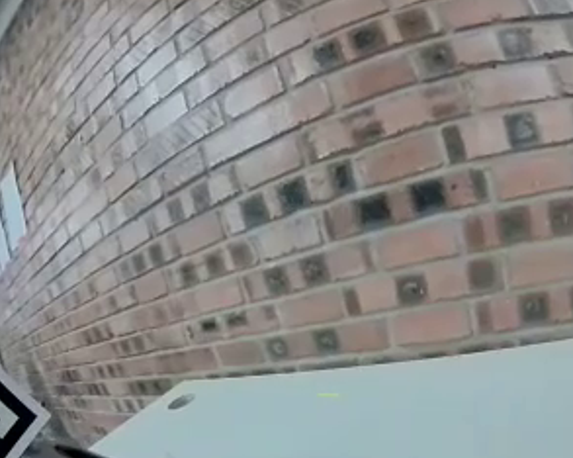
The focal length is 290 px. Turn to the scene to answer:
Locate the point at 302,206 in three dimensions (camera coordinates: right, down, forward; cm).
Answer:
(2.4, -3.5, 46.4)

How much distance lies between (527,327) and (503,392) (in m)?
0.135

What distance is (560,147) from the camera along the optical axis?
0.991 feet

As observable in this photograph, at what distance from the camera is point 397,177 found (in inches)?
15.73

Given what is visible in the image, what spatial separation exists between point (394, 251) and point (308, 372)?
0.249 meters

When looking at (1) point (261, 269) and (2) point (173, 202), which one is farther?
(2) point (173, 202)

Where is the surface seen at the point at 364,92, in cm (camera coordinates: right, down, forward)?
(10.5, -19.6, 41.6)

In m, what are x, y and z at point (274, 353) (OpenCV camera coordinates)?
(-0.025, 0.221, 0.500)

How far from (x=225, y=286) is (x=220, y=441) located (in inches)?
11.01

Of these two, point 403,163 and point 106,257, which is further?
point 106,257

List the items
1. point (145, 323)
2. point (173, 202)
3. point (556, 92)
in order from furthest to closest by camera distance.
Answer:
point (145, 323) > point (173, 202) > point (556, 92)

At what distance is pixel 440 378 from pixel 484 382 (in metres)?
0.057

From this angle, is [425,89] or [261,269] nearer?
[425,89]

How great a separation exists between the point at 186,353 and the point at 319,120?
53.0 cm

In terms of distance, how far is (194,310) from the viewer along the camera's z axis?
1.902 feet

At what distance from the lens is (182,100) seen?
562 mm

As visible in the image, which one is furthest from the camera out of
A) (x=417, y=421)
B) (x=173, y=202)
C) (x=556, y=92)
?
(x=173, y=202)

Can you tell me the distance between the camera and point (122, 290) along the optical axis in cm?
68.8

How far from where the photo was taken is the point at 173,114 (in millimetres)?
574

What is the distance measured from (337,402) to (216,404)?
0.225 metres

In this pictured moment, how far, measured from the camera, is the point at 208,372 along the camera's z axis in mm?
579

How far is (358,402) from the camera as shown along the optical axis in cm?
31.6

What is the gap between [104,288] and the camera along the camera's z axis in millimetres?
725
